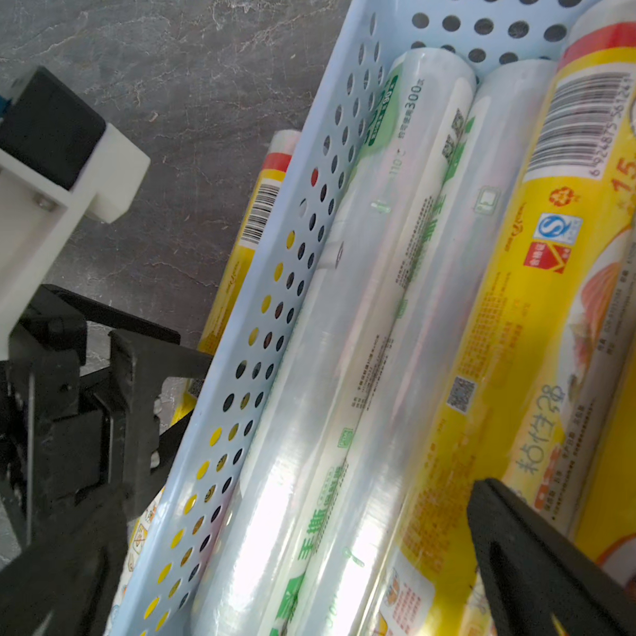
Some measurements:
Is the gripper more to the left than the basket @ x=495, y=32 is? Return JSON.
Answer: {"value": true}
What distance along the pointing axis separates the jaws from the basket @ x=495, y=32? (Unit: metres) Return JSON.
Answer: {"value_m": 0.141}
